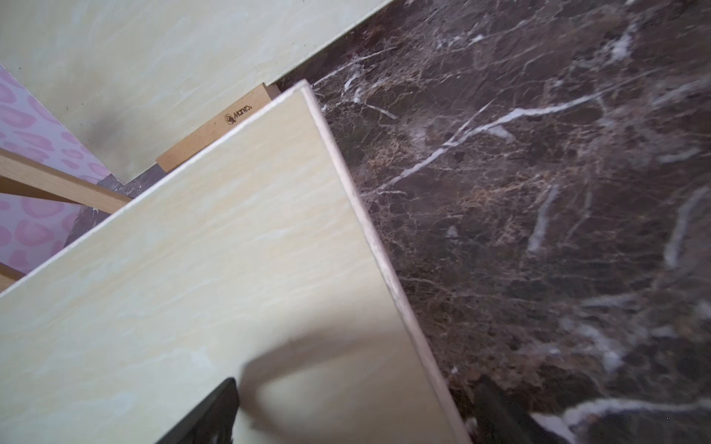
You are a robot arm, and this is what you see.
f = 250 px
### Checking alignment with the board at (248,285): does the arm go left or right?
Pretty sure it's left.

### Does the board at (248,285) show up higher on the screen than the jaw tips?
Yes.

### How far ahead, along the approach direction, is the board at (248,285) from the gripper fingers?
Roughly 1.1 centimetres ahead of the tips.

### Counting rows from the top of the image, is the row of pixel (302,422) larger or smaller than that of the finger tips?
The row number is larger for pixel (302,422).

